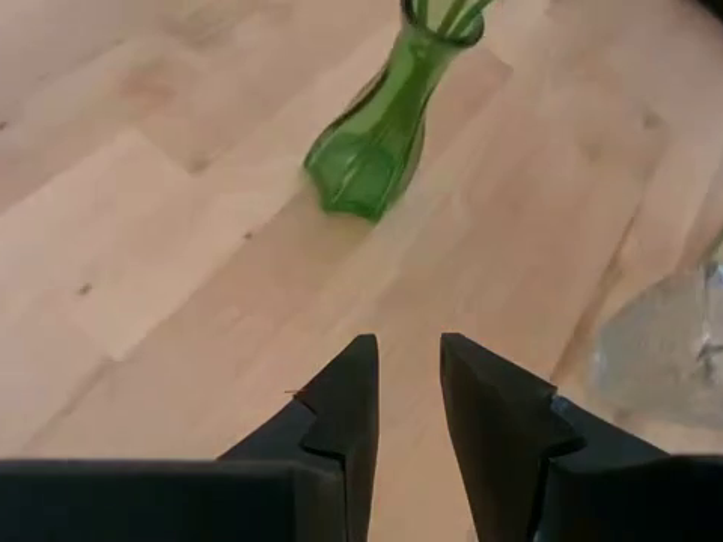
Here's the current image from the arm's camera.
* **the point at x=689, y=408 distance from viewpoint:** 24.7 centimeters
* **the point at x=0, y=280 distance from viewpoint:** 22.9 centimeters
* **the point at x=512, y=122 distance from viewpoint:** 36.7 centimeters
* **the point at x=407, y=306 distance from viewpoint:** 28.6 centimeters
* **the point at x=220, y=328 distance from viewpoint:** 25.1 centimeters
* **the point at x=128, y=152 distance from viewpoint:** 27.0 centimeters
